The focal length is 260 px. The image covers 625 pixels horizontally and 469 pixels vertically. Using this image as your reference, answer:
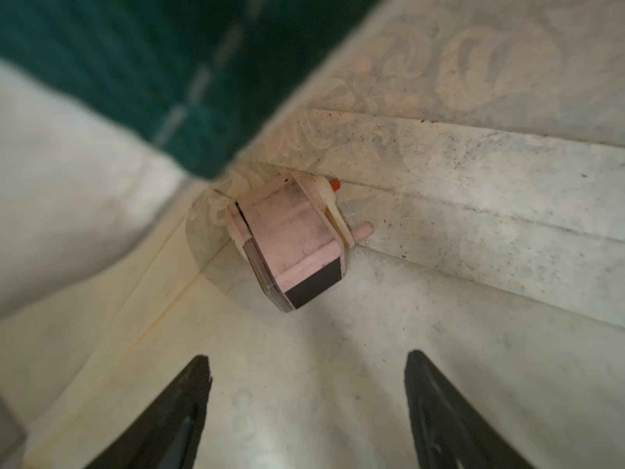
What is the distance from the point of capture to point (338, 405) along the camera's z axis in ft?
0.558

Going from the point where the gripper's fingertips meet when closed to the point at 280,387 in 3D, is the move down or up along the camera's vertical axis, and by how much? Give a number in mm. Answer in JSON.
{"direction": "down", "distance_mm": 48}

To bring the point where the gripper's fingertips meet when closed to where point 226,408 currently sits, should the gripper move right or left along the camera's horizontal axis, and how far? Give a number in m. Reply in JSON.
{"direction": "left", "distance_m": 0.054}

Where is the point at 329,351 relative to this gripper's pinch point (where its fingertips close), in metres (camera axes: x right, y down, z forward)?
(0.014, 0.029, 0.091)

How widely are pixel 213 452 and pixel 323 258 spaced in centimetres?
12.9

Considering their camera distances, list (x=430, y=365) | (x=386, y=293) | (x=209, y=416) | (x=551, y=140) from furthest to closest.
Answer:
1. (x=386, y=293)
2. (x=209, y=416)
3. (x=551, y=140)
4. (x=430, y=365)

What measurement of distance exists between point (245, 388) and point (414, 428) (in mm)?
120

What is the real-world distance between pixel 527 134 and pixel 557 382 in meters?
0.140

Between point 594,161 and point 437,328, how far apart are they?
124 millimetres

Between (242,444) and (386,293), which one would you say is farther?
(386,293)

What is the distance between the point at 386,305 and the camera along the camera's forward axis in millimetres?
203

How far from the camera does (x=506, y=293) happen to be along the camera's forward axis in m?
0.201

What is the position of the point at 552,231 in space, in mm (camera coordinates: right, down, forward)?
(149, -2, 168)

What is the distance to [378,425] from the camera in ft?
0.536

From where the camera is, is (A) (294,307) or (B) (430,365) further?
(A) (294,307)

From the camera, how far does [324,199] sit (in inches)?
7.86

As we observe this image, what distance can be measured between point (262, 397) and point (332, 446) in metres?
0.050

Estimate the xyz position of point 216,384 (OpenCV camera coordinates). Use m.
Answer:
(-0.067, 0.096, 0.182)

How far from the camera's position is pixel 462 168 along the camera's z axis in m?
0.172

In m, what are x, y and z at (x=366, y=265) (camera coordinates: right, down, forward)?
(0.045, 0.024, 0.222)

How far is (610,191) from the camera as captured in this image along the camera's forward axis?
0.470ft

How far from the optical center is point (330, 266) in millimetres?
189

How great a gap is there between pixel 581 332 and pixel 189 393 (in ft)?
0.781

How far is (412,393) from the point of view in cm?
9.8

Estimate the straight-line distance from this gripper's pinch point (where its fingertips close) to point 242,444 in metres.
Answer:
0.105

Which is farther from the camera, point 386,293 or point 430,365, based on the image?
point 386,293

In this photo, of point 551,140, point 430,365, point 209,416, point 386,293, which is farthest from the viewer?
point 386,293
